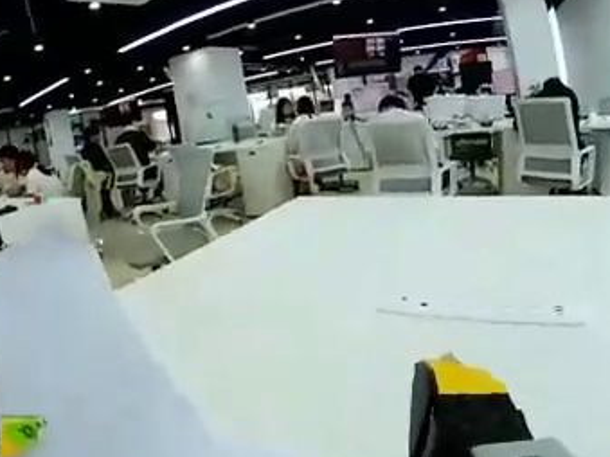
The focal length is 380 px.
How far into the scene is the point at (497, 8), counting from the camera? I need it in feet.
Its depth is about 15.5 feet.
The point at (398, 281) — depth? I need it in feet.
Approximately 1.9 feet.
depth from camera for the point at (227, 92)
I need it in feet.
Maybe 15.3 feet.
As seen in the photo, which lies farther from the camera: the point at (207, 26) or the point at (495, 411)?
It would be the point at (207, 26).
